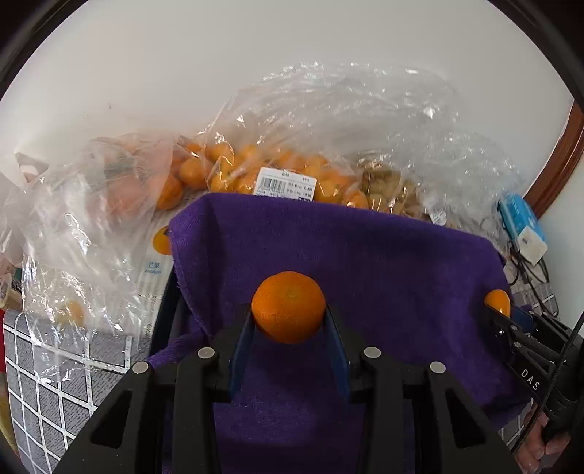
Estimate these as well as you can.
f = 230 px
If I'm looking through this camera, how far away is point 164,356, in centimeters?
9.6 cm.
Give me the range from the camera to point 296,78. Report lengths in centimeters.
16.5 cm.
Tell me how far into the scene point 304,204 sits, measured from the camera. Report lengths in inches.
7.2 in.
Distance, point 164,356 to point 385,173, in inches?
10.5 in.
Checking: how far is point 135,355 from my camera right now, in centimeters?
12.2 cm.
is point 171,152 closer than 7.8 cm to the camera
Nope.
